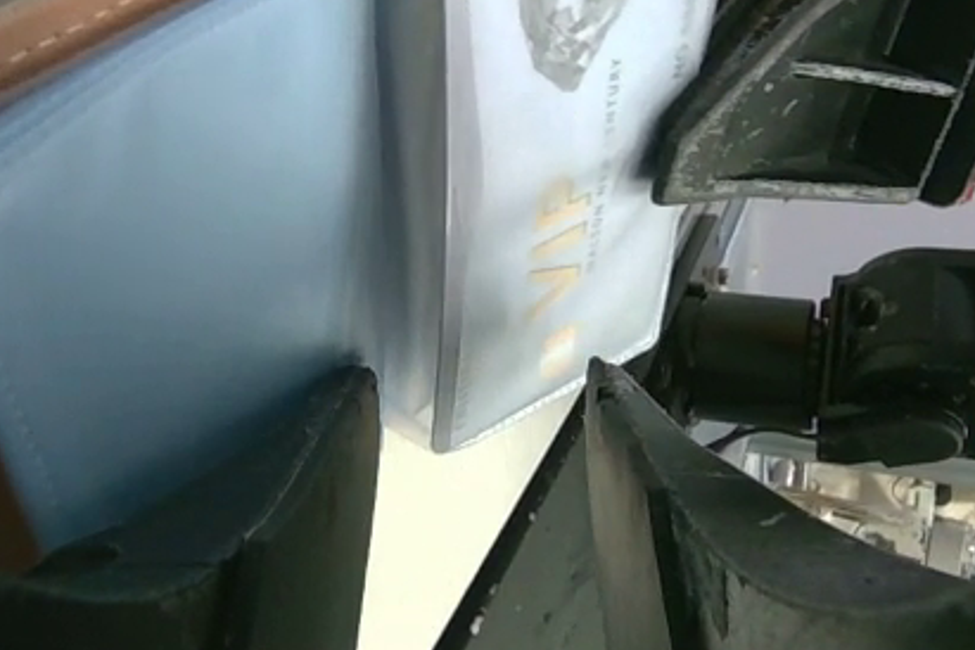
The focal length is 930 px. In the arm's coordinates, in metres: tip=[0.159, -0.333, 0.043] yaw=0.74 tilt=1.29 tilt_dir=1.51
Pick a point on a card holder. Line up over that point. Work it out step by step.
Card holder: pixel (145, 233)
Spot straight below the gripper: (478, 384)
Offset right in the picture ≈ -0.063 m
Offset up in the picture ≈ 0.030 m
Picture right, in the arm's axes = (cos(yaw), sin(yaw)) = (cos(0.74), sin(0.74)) = (0.738, 0.674)
Picture up, in the arm's axes = (-sin(yaw), cos(yaw)) = (-0.674, 0.738)
Move = offset right * picture right + offset up * picture up = -0.063 * (0.738, 0.674) + 0.030 * (-0.674, 0.738) = (-0.067, -0.020) m
Target = tip + move = (0.159, -0.333) + (-0.067, -0.020) = (0.092, -0.353) m
Length of the move = sqrt((-0.067)^2 + (-0.020)^2) = 0.070 m
Lined up before moving (within 0.02 m)? 0.070 >= 0.02, so no
